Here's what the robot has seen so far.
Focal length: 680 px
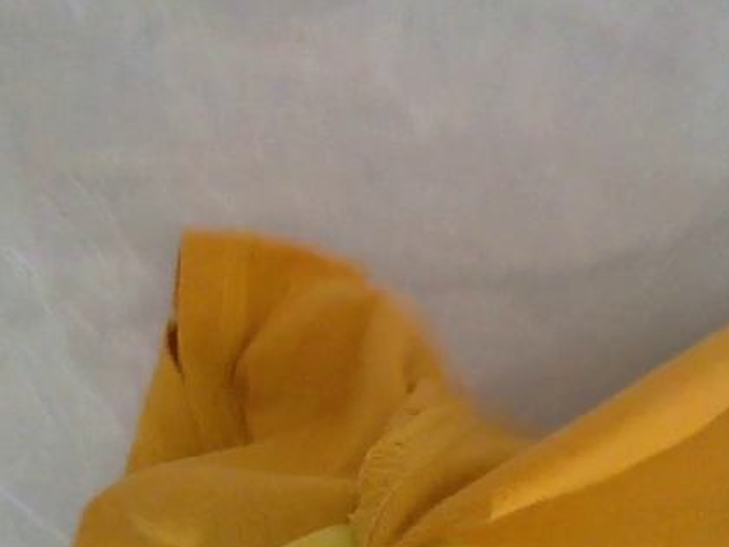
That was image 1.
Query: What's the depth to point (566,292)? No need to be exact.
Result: ~26 centimeters
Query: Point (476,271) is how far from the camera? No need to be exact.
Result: ~26 centimeters
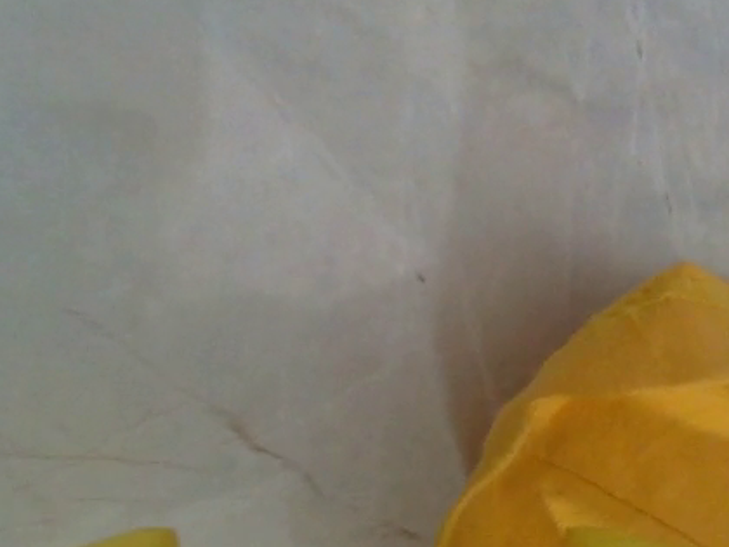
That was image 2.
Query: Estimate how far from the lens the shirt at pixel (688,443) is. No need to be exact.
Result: ~12 centimeters
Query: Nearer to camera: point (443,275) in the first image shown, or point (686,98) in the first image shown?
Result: Point (443,275) in the first image shown
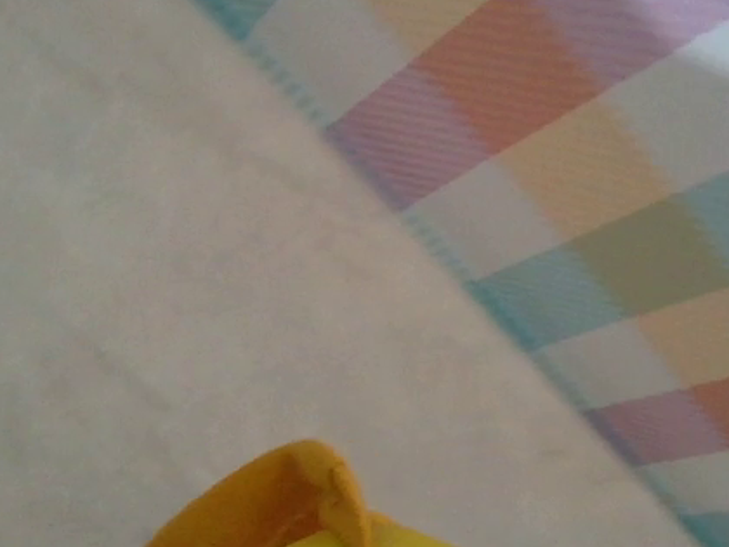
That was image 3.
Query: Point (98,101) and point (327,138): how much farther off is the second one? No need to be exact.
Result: ~11 centimeters
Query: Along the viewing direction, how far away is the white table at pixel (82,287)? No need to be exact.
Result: ~34 centimeters
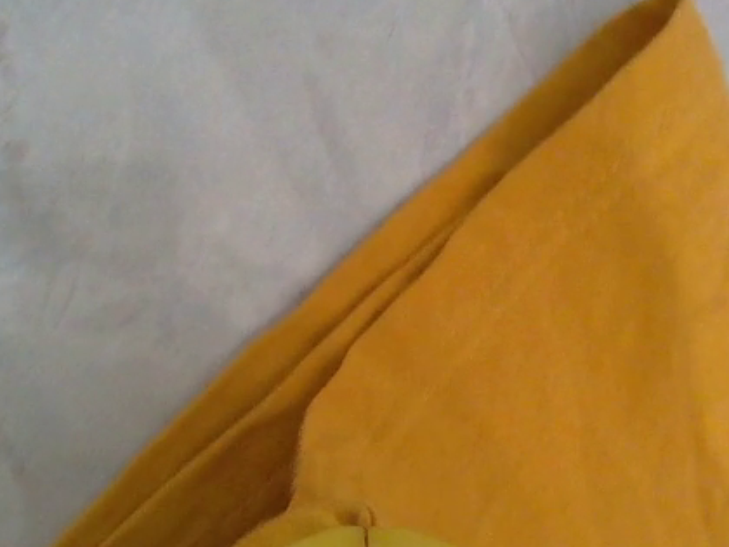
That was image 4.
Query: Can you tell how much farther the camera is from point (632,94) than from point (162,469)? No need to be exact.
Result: ~3 centimeters
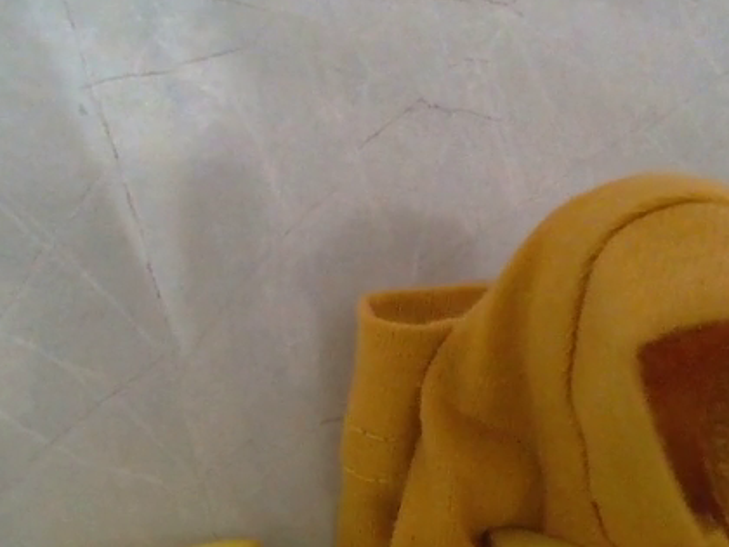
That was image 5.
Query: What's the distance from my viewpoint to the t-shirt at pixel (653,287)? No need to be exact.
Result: ~6 centimeters
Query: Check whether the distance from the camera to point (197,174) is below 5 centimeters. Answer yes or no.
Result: No
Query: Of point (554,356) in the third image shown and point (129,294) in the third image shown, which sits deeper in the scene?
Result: Point (554,356) in the third image shown
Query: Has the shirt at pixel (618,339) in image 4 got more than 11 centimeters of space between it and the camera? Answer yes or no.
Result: Yes
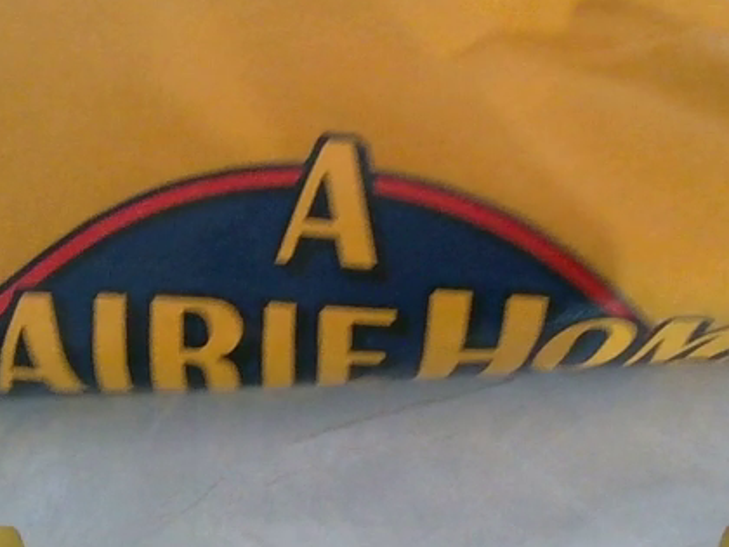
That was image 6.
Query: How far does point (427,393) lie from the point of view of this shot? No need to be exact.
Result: ~15 centimeters
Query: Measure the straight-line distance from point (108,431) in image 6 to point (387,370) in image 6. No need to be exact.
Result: ~6 centimeters
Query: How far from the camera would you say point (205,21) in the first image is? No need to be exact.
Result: ~26 centimeters
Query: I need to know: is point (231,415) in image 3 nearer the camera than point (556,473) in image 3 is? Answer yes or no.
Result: Yes
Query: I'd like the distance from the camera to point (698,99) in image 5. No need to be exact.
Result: ~10 centimeters
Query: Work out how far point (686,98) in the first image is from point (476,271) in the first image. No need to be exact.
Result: ~13 centimeters
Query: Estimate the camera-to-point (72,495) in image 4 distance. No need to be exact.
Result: ~13 centimeters
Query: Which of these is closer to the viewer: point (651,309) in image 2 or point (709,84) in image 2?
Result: Point (651,309) in image 2
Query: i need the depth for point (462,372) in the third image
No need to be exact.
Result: ~51 centimeters
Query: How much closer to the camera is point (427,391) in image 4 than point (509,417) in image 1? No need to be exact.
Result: 10 centimeters
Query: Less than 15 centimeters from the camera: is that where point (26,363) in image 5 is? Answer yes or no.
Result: Yes
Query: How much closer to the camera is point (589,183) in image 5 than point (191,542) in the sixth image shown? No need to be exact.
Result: 3 centimeters
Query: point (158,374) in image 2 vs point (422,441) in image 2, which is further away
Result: Point (422,441) in image 2
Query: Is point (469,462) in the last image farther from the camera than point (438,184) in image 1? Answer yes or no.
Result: No
